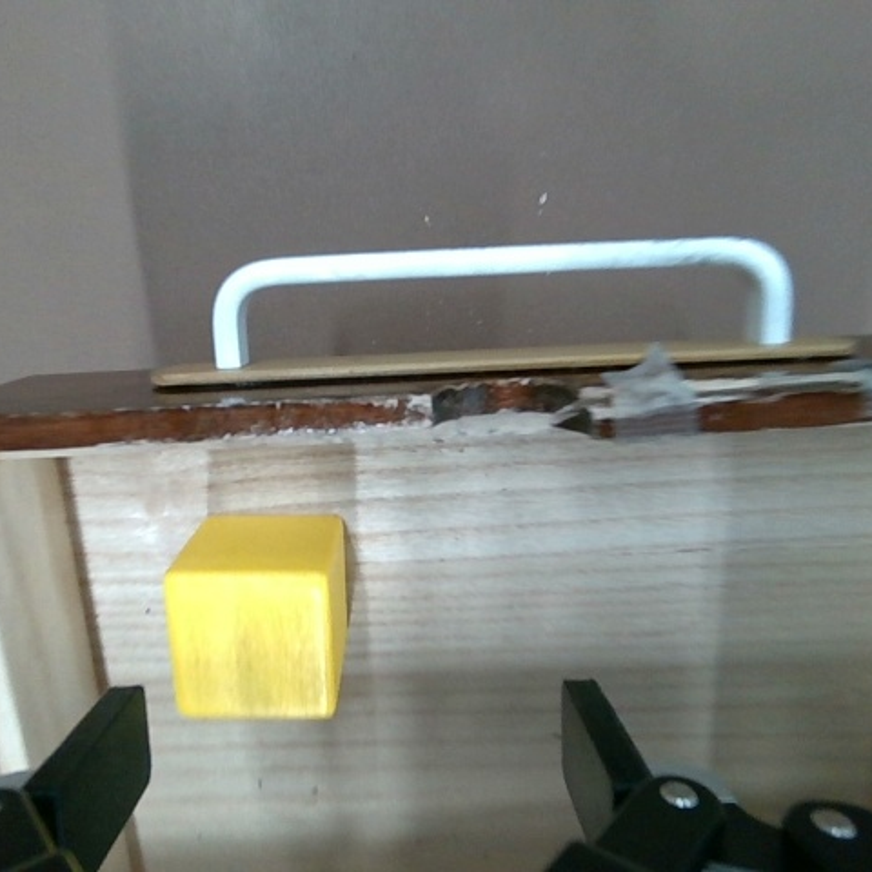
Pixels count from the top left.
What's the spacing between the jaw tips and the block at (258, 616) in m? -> about 0.040 metres
